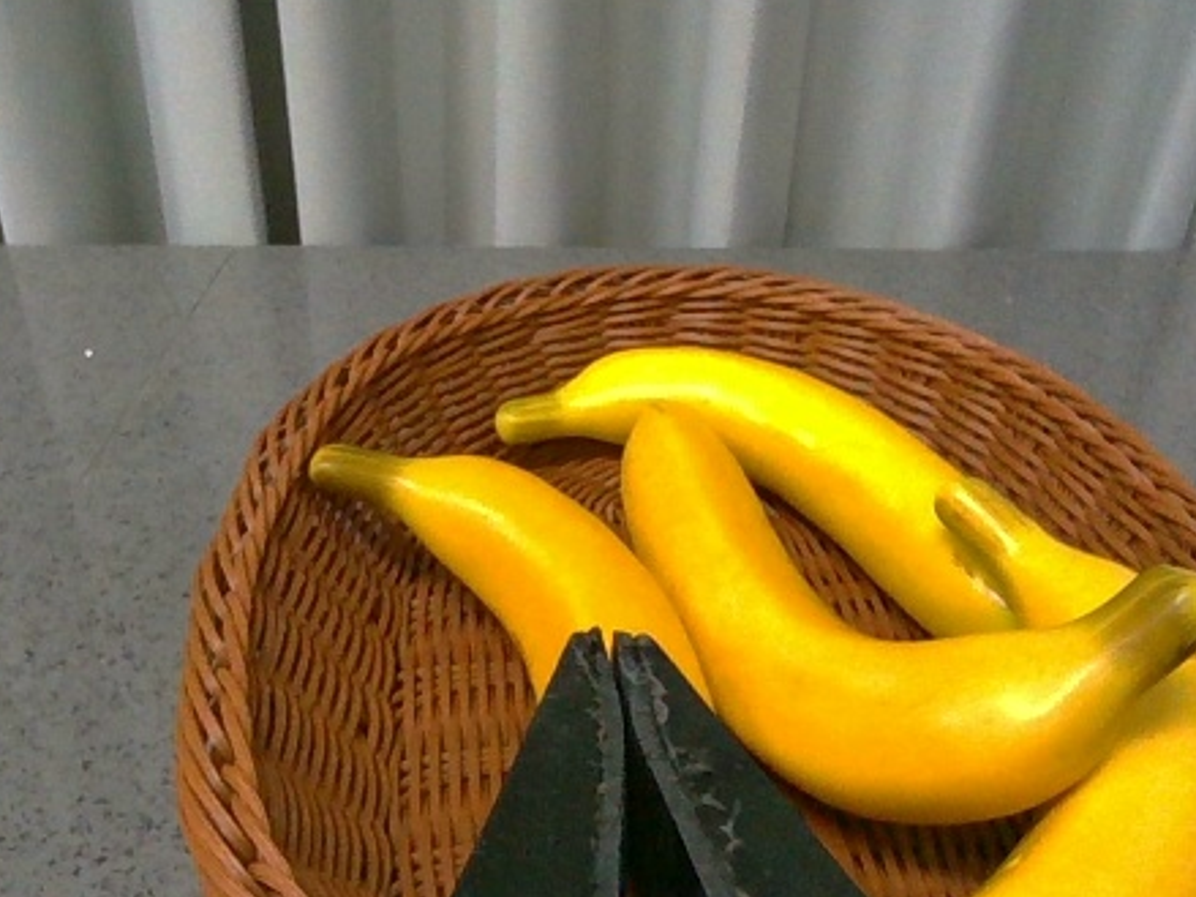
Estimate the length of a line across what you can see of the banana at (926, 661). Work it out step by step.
Actual span ≈ 12.1 cm
Endpoints: (651, 573), (1120, 723)
Span in pixels = √((1120 − 651)² + (723 − 573)²) = 492 px
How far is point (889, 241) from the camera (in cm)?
63.9
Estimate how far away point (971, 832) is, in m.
0.27
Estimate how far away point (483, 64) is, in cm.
60.0
